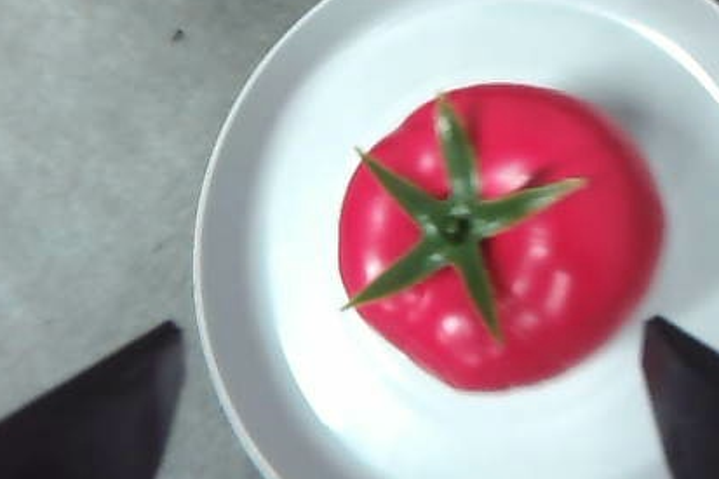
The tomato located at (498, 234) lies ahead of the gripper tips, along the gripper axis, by 5.8 cm.
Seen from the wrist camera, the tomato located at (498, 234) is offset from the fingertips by 1.9 cm right.
